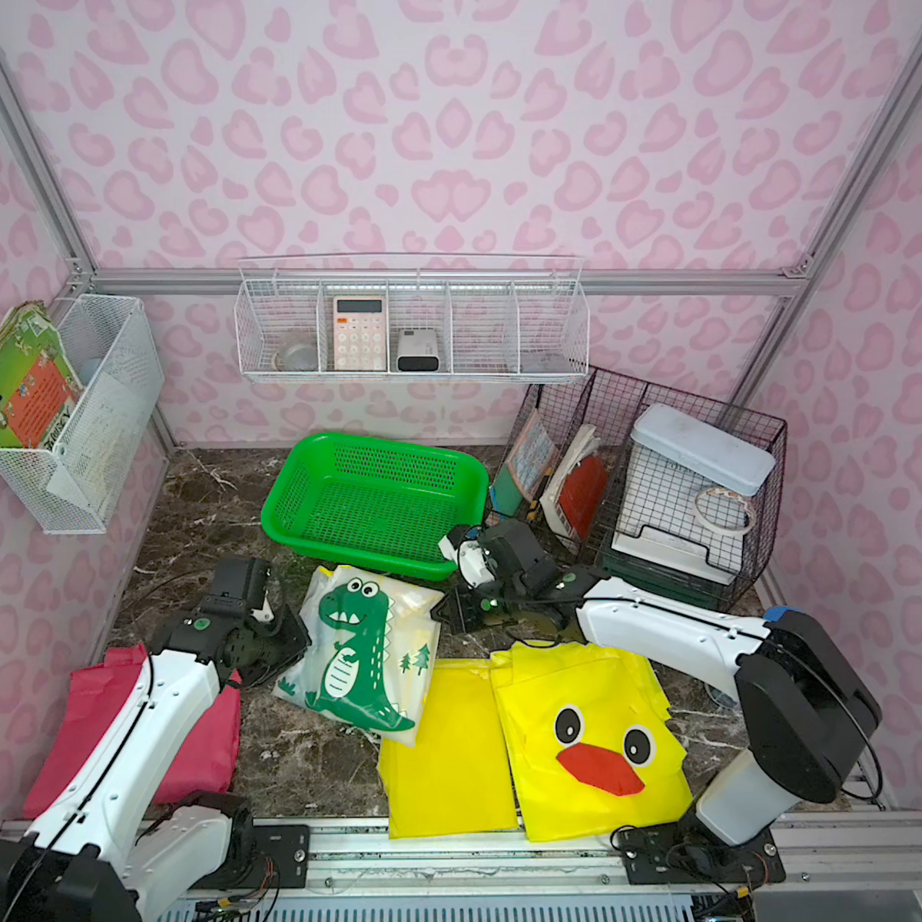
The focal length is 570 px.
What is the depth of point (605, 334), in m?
1.08
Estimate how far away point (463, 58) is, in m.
0.76
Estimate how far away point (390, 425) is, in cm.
123.8
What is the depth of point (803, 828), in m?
0.78
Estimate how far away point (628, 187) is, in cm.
88.4
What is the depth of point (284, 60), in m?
0.76
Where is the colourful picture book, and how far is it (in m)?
(532, 457), 1.105 m
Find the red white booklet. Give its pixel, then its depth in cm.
(572, 502), 103.3 cm
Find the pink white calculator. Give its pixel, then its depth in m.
(360, 324), 0.954 m
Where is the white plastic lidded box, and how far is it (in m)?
(687, 484), 0.887 m
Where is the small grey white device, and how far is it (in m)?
(416, 352), 0.937 m
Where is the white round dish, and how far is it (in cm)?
(300, 356), 94.5 cm
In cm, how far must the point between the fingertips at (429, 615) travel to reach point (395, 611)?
5.3
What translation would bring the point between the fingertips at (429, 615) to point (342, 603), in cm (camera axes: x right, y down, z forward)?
-13.0, -1.6, 0.5
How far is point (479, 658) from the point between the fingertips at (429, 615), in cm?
13.5
